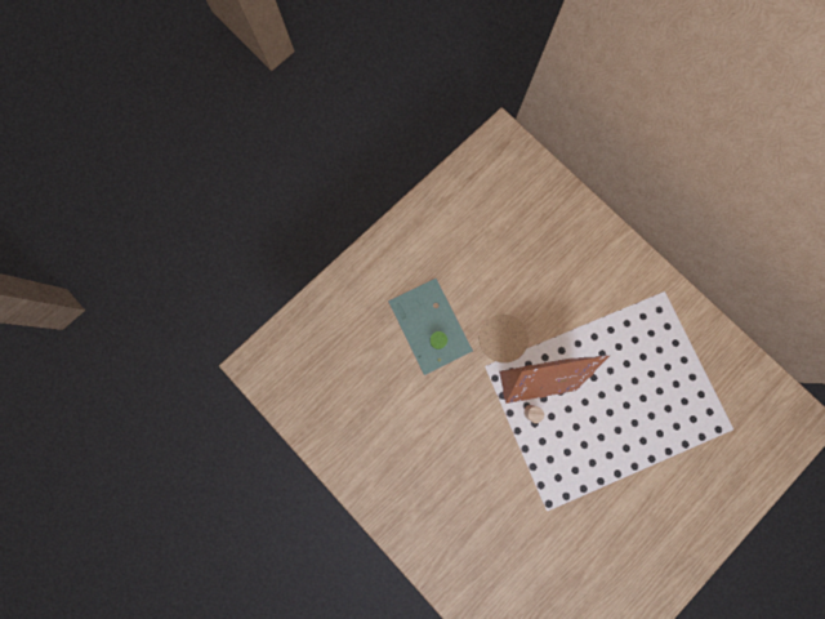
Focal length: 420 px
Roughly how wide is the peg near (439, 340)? 3.5 cm
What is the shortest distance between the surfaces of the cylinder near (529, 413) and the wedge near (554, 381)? 1.1 cm
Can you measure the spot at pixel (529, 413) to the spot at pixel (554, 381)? 9.6 cm
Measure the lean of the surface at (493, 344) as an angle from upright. 90°
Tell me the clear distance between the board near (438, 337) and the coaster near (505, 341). 1.9 cm
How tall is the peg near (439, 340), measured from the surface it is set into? 2.9 cm
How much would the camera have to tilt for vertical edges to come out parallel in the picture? 82°
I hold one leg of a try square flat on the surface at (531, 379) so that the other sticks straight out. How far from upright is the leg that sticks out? 70°
